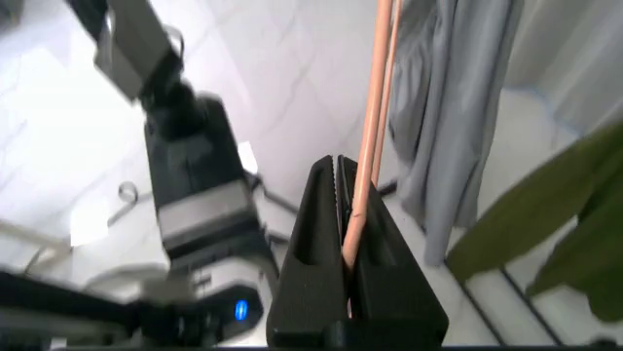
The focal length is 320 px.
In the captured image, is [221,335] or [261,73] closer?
[221,335]

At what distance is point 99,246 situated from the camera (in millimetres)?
1272

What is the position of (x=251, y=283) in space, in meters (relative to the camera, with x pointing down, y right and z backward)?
(0.141, -0.071, -0.412)

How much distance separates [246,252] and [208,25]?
1.89 meters

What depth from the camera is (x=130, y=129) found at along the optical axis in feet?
5.14

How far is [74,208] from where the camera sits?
1.37m

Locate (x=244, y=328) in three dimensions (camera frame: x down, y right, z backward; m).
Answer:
(0.195, -0.078, -0.403)

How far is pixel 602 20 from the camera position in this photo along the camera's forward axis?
1.00 metres

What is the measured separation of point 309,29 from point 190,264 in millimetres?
1654

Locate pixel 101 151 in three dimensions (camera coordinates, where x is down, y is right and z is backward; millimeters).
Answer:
(-115, -984, -1517)

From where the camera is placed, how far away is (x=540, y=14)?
1096 millimetres

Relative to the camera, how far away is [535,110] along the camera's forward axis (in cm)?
129.7

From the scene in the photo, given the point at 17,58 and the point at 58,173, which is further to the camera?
the point at 17,58

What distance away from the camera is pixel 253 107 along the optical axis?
157.6 cm

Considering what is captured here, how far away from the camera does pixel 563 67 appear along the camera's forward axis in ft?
3.87

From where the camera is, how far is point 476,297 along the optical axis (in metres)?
1.00

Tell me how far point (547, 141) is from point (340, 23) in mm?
1173

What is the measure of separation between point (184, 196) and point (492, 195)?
1109 millimetres

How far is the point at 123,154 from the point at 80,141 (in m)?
0.27

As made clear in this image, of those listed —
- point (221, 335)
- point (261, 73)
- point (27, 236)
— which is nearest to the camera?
point (221, 335)

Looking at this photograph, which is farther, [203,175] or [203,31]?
[203,31]

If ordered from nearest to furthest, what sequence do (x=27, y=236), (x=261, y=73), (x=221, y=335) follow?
(x=221, y=335)
(x=27, y=236)
(x=261, y=73)

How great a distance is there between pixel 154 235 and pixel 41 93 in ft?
4.09
